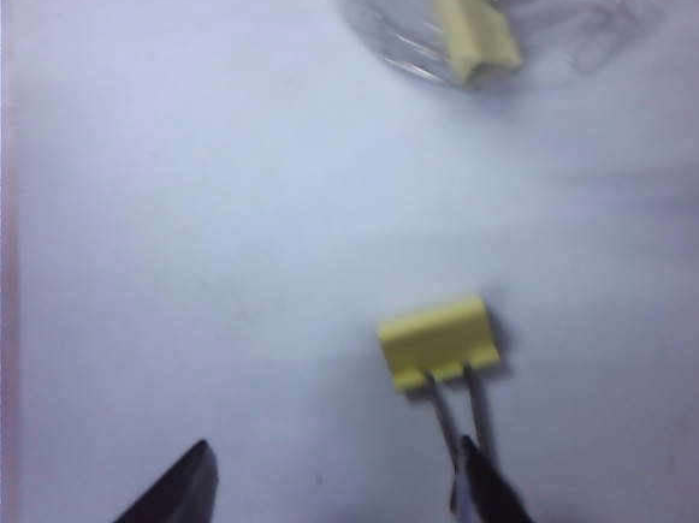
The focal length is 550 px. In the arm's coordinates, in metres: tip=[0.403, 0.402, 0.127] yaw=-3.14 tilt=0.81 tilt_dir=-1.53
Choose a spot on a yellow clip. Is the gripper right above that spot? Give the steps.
Yellow clip: at (479, 39)
Where the gripper would land: (362, 426)
Error right in the image ≈ 0.028 m
Error up in the image ≈ 0.097 m
Image right, in the arm's axes = (cos(yaw), sin(yaw)) = (cos(-3.14), sin(-3.14)) = (-1.000, -0.002)
Image up, in the arm's axes = (-sin(yaw), cos(yaw)) = (0.002, -1.000)
Move = error right × image right + error up × image up = 0.028 × (-1.000, -0.002) + 0.097 × (0.002, -1.000) = (-0.028, -0.097) m
Target = tip + move = (0.403, 0.402) + (-0.028, -0.097) = (0.375, 0.305) m
Distance to move = √((-0.028)² + (-0.097)²) = 0.101 m
Lined up (within 0.02 m)? 0.101 ≥ 0.02, so no
